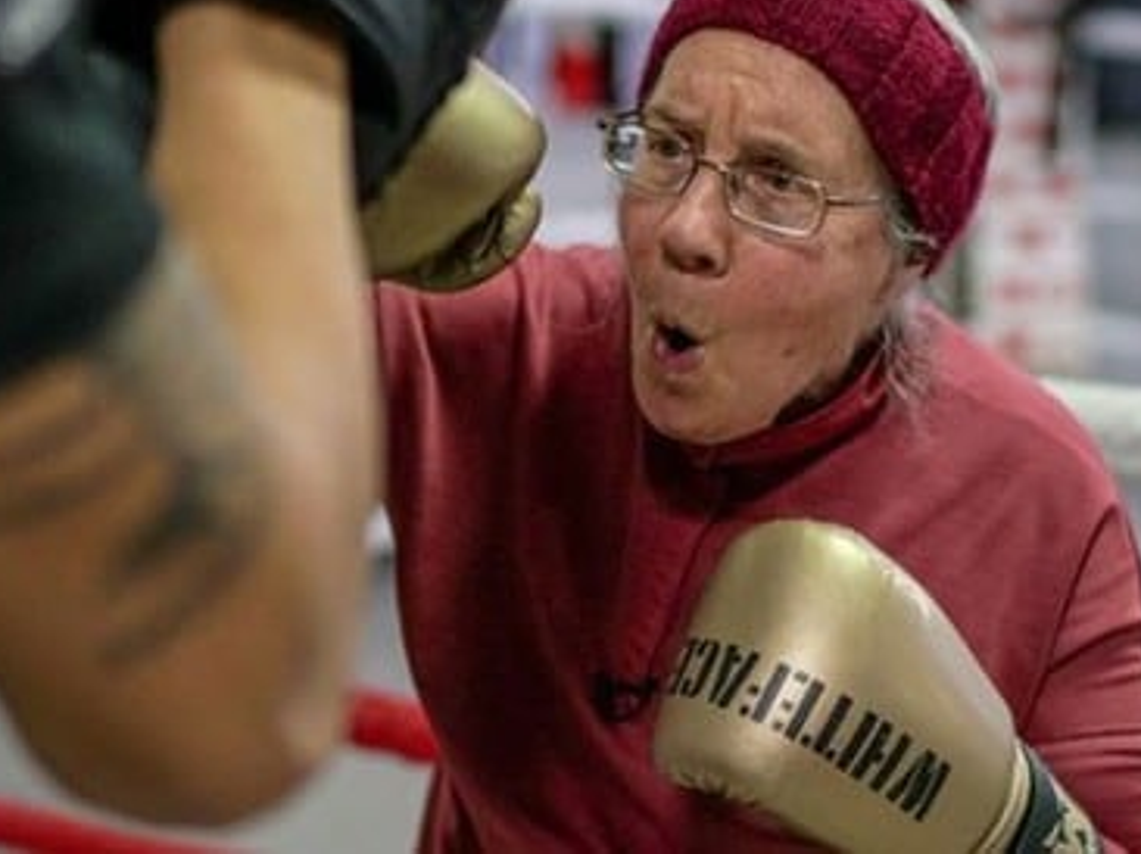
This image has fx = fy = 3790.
**Give me the depth of the eyeglasses. I need it in cm.**
Roughly 186 cm from the viewpoint.

**Which is farther out, the gold boxing glove @ (459, 191) or the maroon knit beanie?**
I'd go with the maroon knit beanie.

